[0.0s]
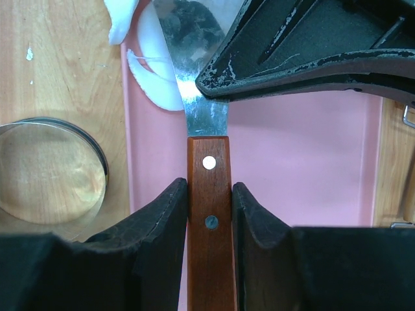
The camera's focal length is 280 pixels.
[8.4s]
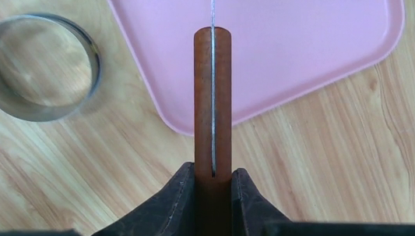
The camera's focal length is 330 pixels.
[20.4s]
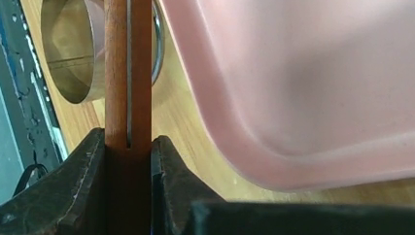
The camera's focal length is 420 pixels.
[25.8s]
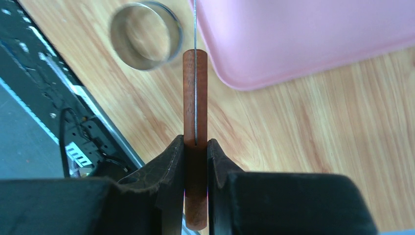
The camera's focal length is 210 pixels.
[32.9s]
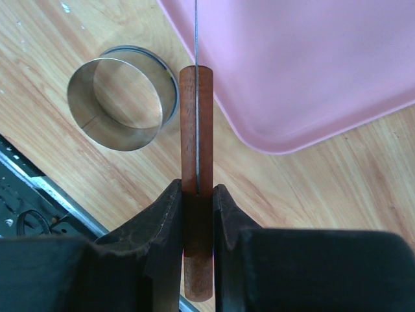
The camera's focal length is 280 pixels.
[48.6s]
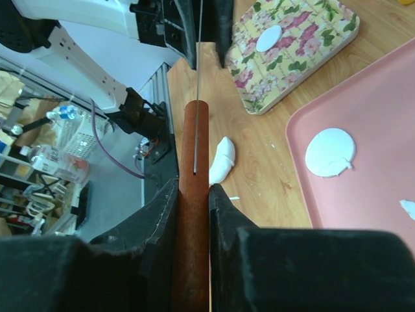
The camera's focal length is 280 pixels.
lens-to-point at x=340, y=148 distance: 0.347 metres
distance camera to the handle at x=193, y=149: 0.141 metres
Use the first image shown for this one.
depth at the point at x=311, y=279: 0.030 metres
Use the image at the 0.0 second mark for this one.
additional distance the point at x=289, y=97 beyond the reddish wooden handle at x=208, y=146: 0.080 metres
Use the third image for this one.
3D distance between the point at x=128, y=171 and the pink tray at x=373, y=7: 0.083 metres
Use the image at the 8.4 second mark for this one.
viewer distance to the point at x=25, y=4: 0.234 metres
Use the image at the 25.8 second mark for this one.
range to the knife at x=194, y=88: 0.116 metres
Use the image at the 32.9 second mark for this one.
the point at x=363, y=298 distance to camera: 0.030 metres
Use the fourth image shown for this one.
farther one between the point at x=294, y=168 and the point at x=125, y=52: The point at x=294, y=168
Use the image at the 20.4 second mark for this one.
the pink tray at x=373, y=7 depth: 0.124 metres
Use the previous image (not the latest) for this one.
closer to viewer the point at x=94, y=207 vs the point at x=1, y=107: The point at x=1, y=107
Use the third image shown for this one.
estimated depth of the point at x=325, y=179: 0.138 metres
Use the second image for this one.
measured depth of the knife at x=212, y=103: 0.120 metres
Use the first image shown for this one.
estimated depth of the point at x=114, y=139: 0.185 metres
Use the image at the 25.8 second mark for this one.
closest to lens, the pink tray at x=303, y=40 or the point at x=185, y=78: The point at x=185, y=78
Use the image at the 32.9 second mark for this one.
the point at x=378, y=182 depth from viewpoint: 0.226 metres
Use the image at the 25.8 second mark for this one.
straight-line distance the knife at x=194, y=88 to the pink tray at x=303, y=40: 0.156 metres
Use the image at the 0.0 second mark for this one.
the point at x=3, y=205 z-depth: 0.170 metres
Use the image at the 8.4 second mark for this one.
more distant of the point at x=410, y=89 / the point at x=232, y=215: The point at x=410, y=89
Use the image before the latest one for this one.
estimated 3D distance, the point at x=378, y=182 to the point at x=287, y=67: 0.125 metres
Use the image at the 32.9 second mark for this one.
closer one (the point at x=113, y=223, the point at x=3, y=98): The point at x=3, y=98
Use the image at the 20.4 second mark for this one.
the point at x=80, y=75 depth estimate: 0.237 metres
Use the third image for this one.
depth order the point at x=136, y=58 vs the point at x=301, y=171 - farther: The point at x=301, y=171
